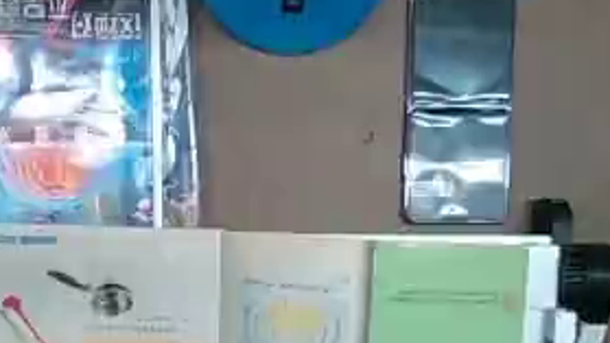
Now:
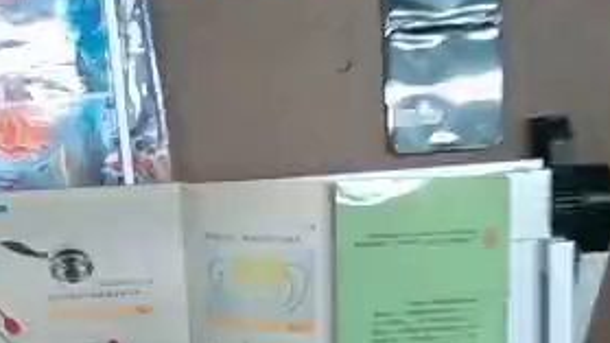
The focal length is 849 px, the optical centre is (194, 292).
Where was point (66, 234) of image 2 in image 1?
[111, 269]
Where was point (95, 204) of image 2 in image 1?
[142, 242]
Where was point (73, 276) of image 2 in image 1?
[113, 309]
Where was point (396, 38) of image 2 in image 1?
[417, 116]
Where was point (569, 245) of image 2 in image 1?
[572, 317]
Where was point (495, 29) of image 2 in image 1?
[506, 116]
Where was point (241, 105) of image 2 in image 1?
[269, 165]
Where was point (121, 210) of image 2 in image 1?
[166, 251]
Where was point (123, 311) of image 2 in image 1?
out of view
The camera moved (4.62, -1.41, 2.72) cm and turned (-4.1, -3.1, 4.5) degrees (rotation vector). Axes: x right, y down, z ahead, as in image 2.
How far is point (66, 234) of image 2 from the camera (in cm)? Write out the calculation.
In image 1: (111, 269)
Lens distortion: small
With the camera's turn undone = (111, 269) rotated by (4.1, 3.1, -4.5) degrees = (153, 213)
Parallax in x = 153 - 66 = 87 px
Pixels from centre = 153 - 194 = -41 px
Depth = (focal length · move right - pixels from centre · move ahead) / parallax = (849 · 4.62 - (-41) · 2.72) / 87 = (3922.38 - (-111.52)) / 87 = 4033.9 / 87 = 46.4 cm
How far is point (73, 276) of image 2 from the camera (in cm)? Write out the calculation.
In image 1: (113, 309)
Lens distortion: small
With the camera's turn undone = (113, 309) rotated by (4.1, 3.1, -4.5) degrees = (158, 253)
Parallax in x = 158 - 73 = 85 px
Pixels from centre = 158 - 194 = -36 px
Depth = (focal length · move right - pixels from centre · move ahead) / parallax = (849 · 4.62 - (-36) · 2.72) / 85 = (3922.38 - (-97.92)) / 85 = 4020.3 / 85 = 47.3 cm
